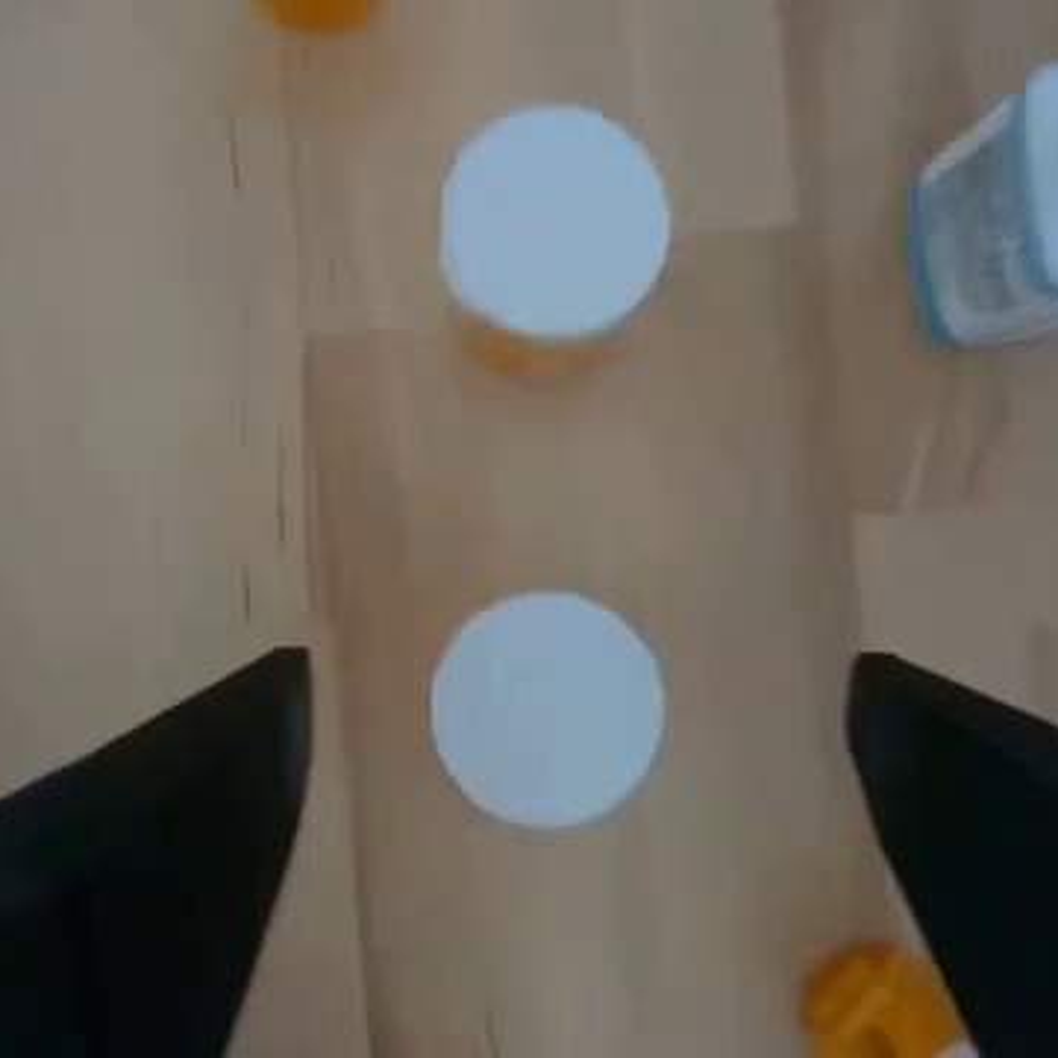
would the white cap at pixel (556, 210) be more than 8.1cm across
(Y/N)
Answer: N
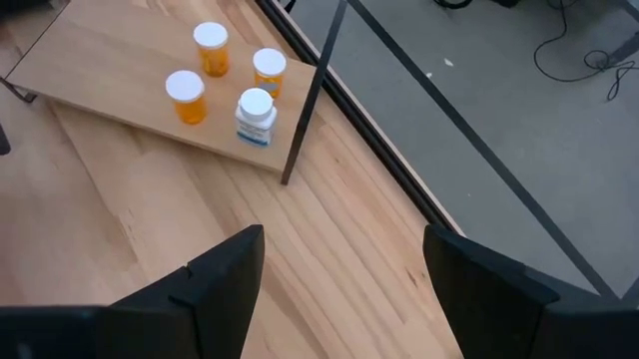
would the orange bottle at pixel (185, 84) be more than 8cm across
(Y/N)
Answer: N
